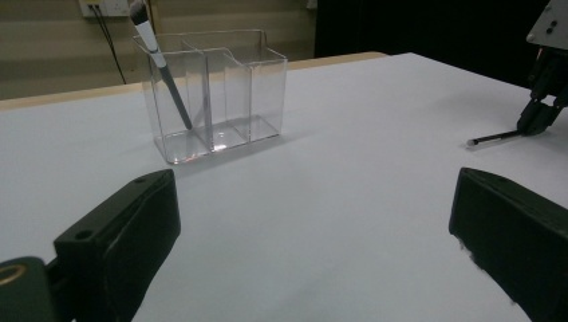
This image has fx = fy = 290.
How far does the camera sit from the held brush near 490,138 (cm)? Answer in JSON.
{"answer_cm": 34.3}
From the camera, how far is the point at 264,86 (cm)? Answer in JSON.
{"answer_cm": 28.2}
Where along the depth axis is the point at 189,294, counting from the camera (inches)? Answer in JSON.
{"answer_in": 6.7}
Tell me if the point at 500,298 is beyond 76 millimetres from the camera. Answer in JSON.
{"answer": true}
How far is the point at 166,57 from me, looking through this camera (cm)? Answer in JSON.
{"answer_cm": 21.6}
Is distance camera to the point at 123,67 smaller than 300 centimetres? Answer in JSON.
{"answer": true}
